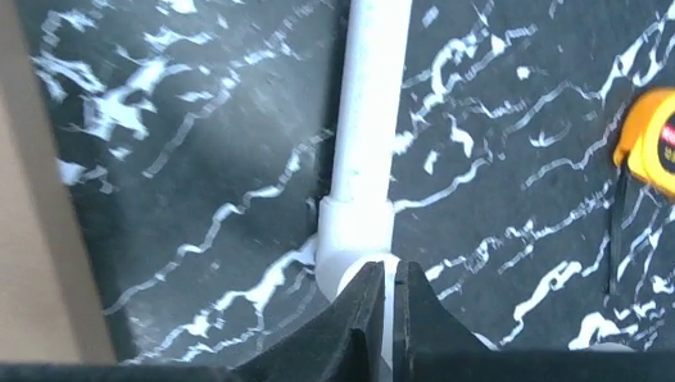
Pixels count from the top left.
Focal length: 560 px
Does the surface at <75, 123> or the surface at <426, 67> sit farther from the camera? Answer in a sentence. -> It would be the surface at <426, 67>.
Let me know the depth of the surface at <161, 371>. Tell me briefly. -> Around 3.5 centimeters.
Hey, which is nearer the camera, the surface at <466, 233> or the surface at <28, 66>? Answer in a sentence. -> The closer one is the surface at <28, 66>.
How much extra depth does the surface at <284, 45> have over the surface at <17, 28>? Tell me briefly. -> Roughly 3.5 centimeters farther from the camera.
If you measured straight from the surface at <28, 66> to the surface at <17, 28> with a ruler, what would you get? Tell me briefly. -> Approximately 1.3 centimeters.
